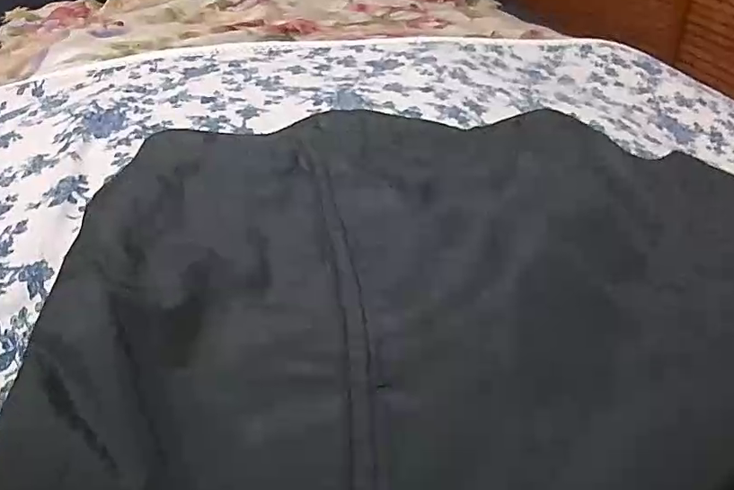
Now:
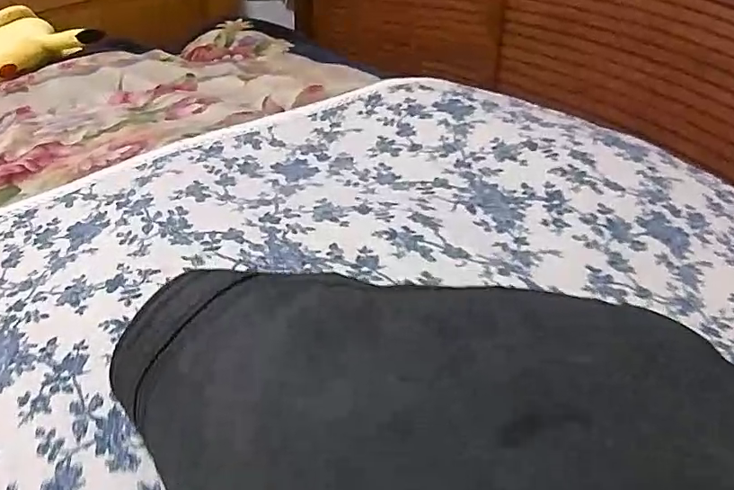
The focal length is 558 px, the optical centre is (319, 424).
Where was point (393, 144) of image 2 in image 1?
[603, 78]
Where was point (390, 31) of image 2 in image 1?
[586, 11]
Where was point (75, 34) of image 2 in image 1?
out of view
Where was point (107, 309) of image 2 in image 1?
[425, 99]
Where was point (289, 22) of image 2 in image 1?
out of view
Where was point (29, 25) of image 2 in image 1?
out of view
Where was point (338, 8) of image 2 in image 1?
out of view
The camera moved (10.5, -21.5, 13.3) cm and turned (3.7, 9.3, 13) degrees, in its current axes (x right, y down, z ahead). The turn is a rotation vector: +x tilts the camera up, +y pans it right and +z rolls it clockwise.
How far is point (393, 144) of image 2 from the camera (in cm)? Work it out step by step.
Match in image 1: (603, 78)
Lens distortion: too large to triangulate
Estimated depth ≈ 56.6 cm
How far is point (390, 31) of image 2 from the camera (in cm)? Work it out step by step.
Match in image 1: (586, 11)
Lens distortion: too large to triangulate
Estimated depth ≈ 102.0 cm
